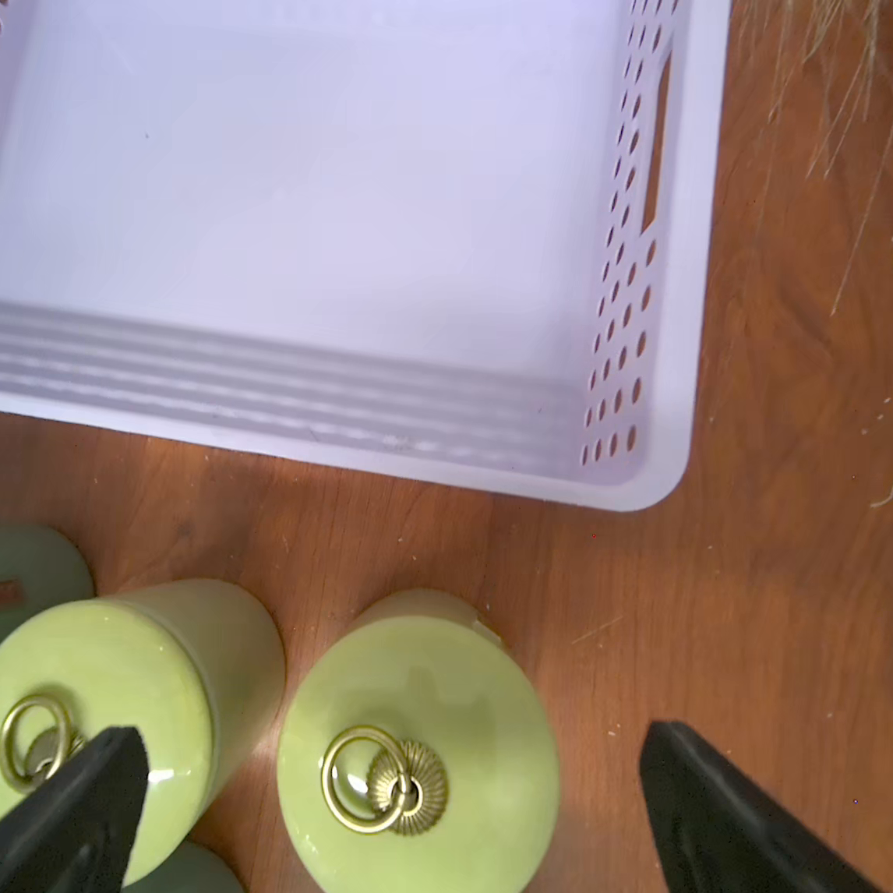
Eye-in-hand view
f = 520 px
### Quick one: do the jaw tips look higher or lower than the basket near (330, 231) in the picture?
lower

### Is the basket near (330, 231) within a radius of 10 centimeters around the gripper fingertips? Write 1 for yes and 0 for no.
0

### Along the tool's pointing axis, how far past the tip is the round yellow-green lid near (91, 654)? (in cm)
4.9 centimeters

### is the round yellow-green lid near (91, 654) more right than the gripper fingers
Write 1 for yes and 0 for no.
0

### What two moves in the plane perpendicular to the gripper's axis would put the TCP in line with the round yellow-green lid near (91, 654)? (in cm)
9.0 centimeters left / 2.7 centimeters down

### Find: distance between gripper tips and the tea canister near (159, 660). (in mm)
91 millimeters

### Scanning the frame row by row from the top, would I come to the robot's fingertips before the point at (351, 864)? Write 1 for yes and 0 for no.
1

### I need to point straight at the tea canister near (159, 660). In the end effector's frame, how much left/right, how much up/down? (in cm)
7.1 centimeters left / 3.0 centimeters down

